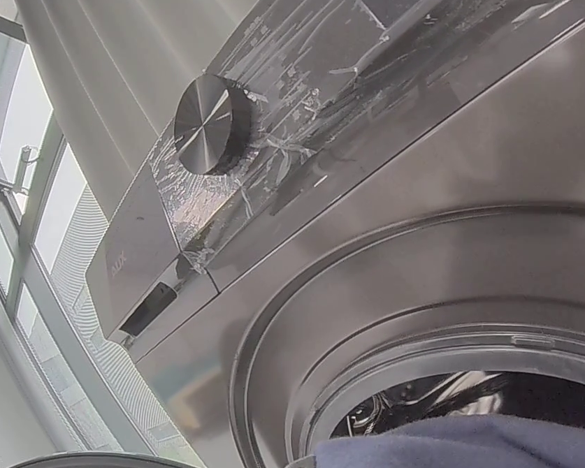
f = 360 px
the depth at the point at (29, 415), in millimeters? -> 2700 mm, roughly.
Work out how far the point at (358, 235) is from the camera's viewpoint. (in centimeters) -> 19.2 cm or so.
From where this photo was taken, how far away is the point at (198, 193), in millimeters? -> Estimated at 240 mm.
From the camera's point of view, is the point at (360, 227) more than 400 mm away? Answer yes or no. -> No.
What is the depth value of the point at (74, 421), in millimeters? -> Around 2757 mm.
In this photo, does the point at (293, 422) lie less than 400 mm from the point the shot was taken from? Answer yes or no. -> Yes.
